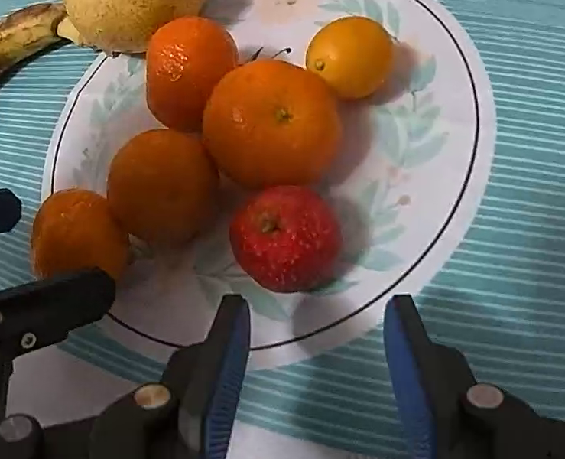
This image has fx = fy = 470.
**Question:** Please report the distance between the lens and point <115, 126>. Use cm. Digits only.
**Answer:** 20.6

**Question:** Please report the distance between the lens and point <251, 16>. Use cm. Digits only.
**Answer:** 21.1

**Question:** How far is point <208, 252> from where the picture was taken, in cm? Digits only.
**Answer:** 16.9

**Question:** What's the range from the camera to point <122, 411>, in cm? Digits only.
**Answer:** 7.8

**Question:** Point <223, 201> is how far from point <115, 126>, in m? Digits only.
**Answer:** 0.075

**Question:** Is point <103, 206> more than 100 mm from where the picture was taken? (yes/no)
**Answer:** Yes.

